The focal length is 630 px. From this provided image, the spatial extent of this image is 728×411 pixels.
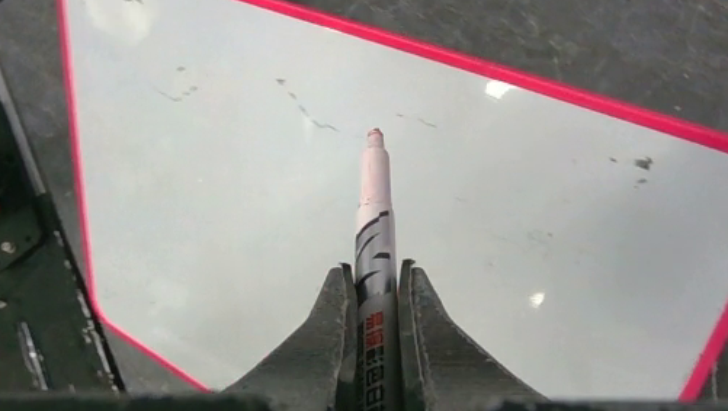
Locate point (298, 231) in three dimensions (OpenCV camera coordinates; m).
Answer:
(-0.036, 0.015, 0.358)

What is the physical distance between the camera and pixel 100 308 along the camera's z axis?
0.521m

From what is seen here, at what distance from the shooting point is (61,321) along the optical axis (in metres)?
0.574

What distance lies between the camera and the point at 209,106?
1.192 ft

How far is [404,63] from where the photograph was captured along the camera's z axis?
0.283 metres

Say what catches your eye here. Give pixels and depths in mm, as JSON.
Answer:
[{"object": "uncapped marker", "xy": [372, 193], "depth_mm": 162}]

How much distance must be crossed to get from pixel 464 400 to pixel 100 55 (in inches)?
15.40

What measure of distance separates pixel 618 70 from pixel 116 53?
13.82 inches

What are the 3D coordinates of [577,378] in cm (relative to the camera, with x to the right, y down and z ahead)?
(10.0, 8.1, 28.9)

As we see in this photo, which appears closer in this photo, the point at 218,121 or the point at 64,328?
the point at 218,121

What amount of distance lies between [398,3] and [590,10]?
0.163m

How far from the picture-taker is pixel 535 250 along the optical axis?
0.279m

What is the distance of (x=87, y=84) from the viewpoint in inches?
16.52

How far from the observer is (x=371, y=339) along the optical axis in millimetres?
96

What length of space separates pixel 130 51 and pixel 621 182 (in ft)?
0.961

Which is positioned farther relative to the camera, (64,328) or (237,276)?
(64,328)

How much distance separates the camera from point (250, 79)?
339mm
